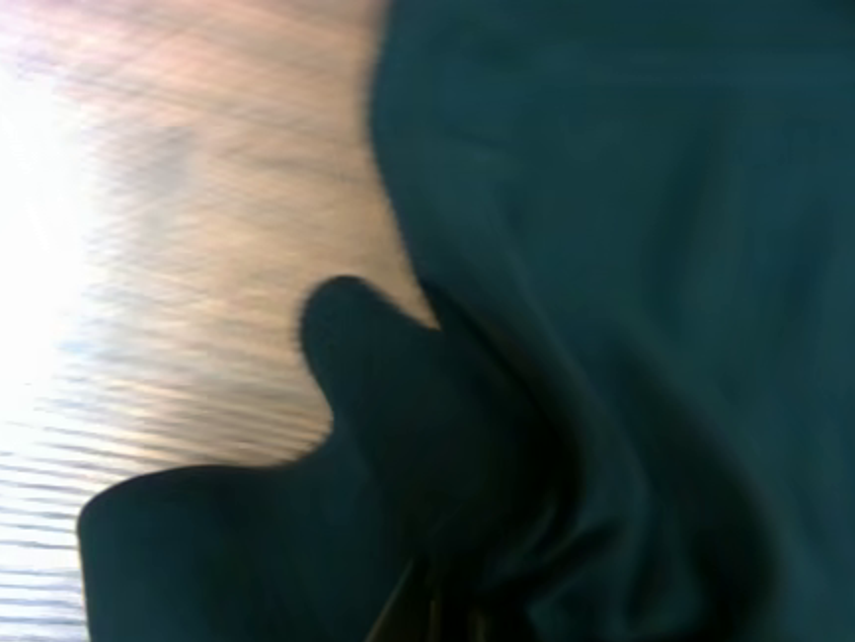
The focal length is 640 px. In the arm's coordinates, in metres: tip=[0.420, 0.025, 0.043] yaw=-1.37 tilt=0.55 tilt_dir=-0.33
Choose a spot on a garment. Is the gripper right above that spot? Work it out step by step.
Garment: pixel (721, 445)
Spot straight below the gripper: (395, 516)
Error right in the image ≈ 0.084 m
Error up in the image ≈ 0.012 m
Image right, in the arm's axes = (cos(yaw), sin(yaw)) = (cos(-1.37), sin(-1.37)) = (0.199, -0.980)
Image up, in the arm's axes = (-sin(yaw), cos(yaw)) = (0.980, 0.199)
Move = error right · image right + error up · image up = 0.084 · (0.199, -0.980) + 0.012 · (0.980, 0.199) = (0.028, -0.080) m
New position = tip + move = (0.420, 0.025) + (0.028, -0.080) = (0.448, -0.055) m
Length of the move = √(0.028² + (-0.080)²) = 0.085 m
Lined up (within 0.02 m)? 0.085 ≥ 0.02, so no
